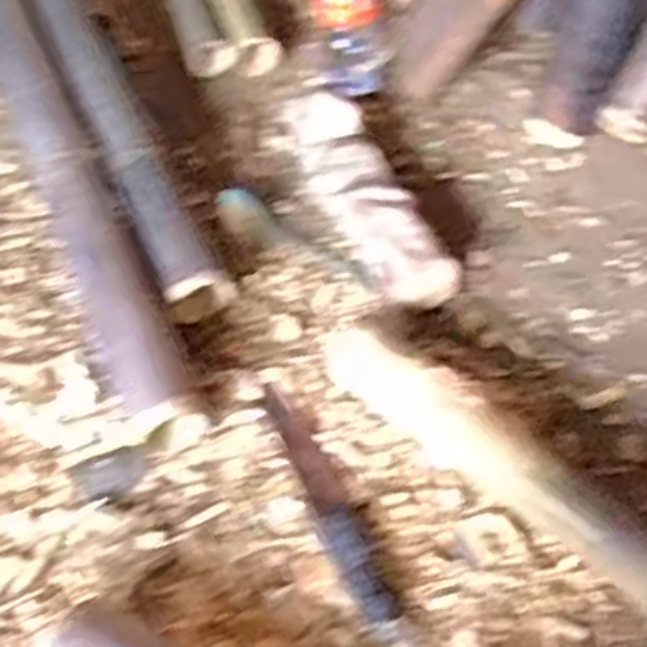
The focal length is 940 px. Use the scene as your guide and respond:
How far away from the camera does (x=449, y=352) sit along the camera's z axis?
2.891 ft

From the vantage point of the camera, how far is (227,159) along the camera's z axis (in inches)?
41.90

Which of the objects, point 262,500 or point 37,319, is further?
point 37,319

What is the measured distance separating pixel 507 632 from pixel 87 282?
0.501 meters

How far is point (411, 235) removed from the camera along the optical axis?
902mm

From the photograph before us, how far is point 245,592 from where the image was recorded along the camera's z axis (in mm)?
767

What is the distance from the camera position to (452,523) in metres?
0.782

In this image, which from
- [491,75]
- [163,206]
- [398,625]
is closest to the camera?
[398,625]

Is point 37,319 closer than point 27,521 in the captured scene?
No

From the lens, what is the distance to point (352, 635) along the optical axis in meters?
0.743

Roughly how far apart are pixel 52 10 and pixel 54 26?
3.4 centimetres

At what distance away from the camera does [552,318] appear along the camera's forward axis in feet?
2.944

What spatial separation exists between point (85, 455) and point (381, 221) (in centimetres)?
35.1

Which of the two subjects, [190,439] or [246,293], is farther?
[246,293]

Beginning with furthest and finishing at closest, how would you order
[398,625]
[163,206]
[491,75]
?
1. [491,75]
2. [163,206]
3. [398,625]

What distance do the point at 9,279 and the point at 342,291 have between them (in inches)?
14.06

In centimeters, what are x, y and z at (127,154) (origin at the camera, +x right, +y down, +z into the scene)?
(-21.3, -18.4, 102.8)

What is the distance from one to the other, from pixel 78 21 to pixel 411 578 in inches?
31.79

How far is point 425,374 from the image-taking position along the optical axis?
0.799 meters

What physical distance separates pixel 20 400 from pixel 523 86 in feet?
2.186

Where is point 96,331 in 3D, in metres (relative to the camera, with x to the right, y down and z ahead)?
(-0.220, 0.007, 0.926)

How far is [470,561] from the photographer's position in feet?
2.513

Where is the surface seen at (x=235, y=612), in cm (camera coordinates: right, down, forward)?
(-6.9, 22.8, 75.9)
